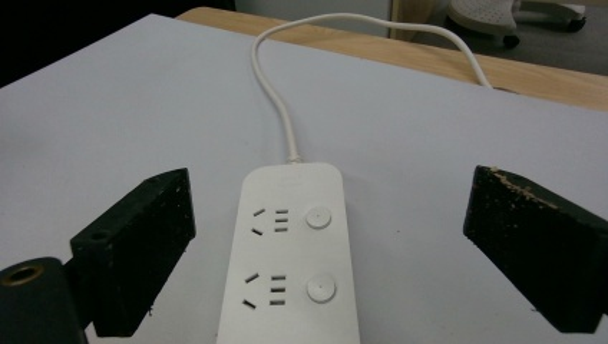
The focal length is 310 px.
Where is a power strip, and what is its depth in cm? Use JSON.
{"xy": [290, 304], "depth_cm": 15.0}
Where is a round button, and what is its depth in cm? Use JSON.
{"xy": [321, 283], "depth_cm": 15.4}
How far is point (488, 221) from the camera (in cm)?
8.8
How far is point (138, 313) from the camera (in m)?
0.07
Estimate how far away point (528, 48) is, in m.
1.35
